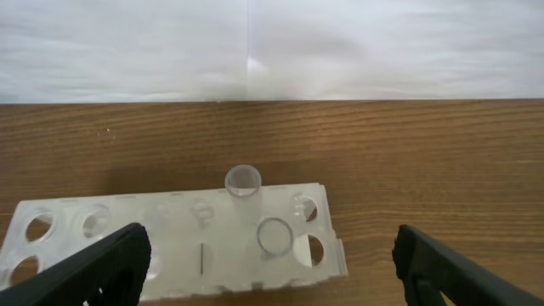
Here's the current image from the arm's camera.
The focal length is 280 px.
The forward offset of the test tube near [250, 209] from the gripper's fingertips along the gripper's pointing direction is 5.9 centimeters.
The arm's lateral step to align the jaws with the test tube near [250, 209] is 1.4 centimeters to the left.
